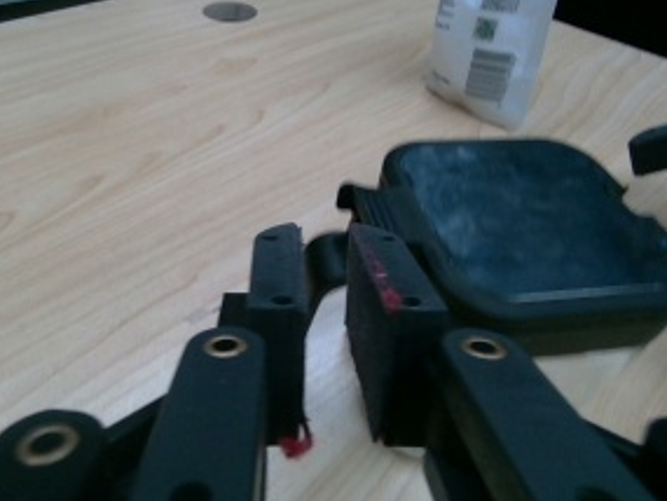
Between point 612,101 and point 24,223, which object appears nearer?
point 24,223

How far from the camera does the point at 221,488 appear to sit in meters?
0.049

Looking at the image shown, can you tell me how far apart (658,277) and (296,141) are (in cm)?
21.7

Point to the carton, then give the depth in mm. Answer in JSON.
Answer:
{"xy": [494, 26], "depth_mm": 322}

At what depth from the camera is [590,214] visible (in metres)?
0.154

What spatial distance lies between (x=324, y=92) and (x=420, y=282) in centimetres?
30.3

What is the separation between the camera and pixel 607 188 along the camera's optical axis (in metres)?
0.162

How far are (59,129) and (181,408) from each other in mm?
294

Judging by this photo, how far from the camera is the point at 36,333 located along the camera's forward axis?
196 millimetres

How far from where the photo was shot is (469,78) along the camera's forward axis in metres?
0.344

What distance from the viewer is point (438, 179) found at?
156 mm

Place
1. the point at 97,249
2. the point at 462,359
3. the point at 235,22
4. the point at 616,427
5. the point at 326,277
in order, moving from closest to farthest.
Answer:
the point at 462,359
the point at 326,277
the point at 616,427
the point at 97,249
the point at 235,22

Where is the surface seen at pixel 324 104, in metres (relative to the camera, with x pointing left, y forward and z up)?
(0.007, 0.351, 0.101)

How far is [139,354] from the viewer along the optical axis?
0.197 metres

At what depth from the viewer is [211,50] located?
15.40 inches

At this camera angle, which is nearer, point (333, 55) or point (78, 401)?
point (78, 401)

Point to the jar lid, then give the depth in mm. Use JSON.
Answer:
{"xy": [525, 225], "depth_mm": 148}

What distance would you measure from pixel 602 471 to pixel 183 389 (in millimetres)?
46

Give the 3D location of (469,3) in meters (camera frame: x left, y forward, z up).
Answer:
(-0.083, 0.320, 0.152)
